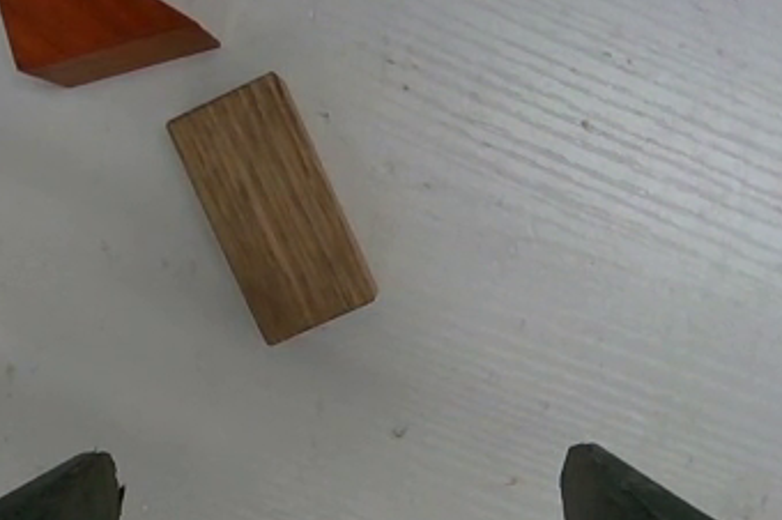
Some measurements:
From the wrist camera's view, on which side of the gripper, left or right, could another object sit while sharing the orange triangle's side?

left

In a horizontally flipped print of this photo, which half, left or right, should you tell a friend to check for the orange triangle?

right

